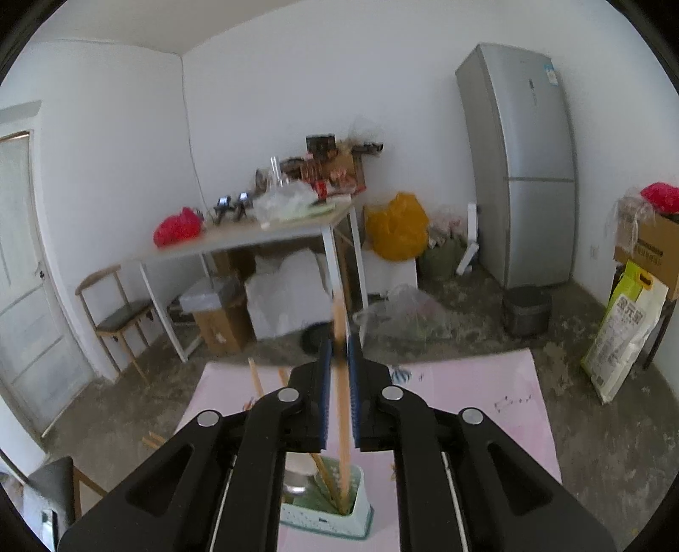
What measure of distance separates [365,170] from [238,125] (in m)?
1.201

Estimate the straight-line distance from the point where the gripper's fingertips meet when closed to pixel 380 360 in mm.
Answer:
1120

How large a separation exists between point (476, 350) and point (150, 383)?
1837 mm

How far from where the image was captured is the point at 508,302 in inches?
42.25

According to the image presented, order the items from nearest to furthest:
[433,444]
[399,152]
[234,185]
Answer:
[433,444], [399,152], [234,185]

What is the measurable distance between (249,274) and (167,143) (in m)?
1.531

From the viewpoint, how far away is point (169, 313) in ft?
5.742

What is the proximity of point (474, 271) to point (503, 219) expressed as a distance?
56.9 cm

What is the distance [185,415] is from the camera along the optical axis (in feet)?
1.432

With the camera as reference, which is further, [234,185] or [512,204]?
[234,185]

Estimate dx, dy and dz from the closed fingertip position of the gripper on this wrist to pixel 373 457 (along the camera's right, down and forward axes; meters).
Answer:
(0.055, 0.227, 0.191)

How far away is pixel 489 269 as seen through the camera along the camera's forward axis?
5.542 feet

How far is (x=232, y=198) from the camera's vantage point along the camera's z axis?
7.089ft

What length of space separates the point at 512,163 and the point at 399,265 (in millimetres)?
981

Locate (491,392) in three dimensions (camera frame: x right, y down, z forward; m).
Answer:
(0.272, 0.197, 0.370)

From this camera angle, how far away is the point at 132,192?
58.60 inches

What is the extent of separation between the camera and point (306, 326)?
61.13 inches

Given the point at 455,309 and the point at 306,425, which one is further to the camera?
the point at 455,309

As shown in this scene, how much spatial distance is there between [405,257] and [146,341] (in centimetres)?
196.2

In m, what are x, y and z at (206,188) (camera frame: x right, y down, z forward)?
(-1.256, -0.887, 2.201)

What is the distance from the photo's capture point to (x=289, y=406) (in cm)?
7.3

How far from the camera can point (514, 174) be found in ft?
3.816

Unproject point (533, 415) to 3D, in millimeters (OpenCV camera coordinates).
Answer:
(323, 221, 292)

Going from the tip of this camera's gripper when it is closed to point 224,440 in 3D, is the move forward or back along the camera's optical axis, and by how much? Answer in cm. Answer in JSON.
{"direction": "back", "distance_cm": 6.7}

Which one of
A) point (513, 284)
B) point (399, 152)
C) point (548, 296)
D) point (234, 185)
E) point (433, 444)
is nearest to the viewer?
point (433, 444)

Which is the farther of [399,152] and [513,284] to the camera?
[399,152]

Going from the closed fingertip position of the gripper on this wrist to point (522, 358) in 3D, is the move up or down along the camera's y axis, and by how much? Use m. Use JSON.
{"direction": "down", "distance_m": 0.124}
